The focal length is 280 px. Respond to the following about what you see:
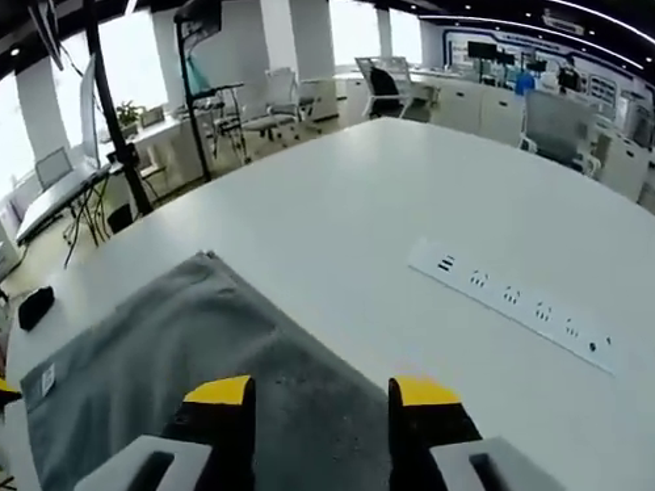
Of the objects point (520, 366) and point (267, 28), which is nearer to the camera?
point (520, 366)

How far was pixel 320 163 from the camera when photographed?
56.4 cm

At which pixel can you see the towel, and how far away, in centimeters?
(169,357), 21.9 centimeters

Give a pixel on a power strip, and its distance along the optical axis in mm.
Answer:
(513, 305), 235 mm

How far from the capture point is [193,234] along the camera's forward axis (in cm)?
39.4

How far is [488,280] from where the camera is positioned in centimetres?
26.7

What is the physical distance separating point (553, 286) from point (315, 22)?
4.602 meters

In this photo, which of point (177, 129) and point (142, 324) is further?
point (177, 129)

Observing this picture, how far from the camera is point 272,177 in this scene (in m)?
0.528

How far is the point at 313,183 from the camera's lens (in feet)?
1.593

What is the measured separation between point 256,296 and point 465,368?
0.213 meters

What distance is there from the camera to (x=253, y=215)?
415 millimetres

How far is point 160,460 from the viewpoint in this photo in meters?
0.039

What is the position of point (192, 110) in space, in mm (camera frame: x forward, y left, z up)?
(1409, 809, 831)

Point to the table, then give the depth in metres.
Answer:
[406, 187], 0.446 metres

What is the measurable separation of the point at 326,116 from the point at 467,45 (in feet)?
10.927

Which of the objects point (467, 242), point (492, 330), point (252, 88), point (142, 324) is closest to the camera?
point (492, 330)

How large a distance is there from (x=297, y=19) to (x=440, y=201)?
420.6 cm

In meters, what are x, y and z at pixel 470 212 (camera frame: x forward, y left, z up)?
(0.375, -0.213, 0.051)

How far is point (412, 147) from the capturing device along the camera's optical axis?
2.002 ft
